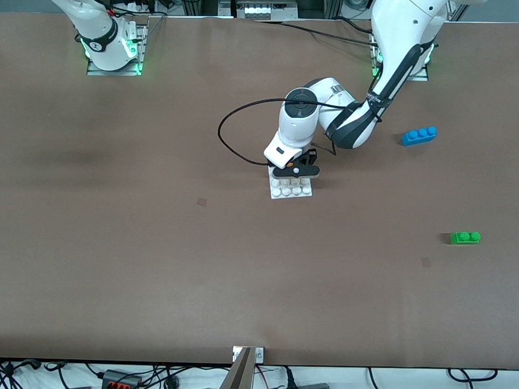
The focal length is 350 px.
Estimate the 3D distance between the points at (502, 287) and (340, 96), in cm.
75.8
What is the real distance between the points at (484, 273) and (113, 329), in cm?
108.1
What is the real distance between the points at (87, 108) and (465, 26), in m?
1.43
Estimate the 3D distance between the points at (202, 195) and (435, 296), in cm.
75.3
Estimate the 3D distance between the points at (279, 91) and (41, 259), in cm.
92.8
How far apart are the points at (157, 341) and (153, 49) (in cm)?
100.6
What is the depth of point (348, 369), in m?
0.96
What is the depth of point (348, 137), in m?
0.77
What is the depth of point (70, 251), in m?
1.06
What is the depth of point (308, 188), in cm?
110.5
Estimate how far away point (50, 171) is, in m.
1.14
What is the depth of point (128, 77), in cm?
126.0
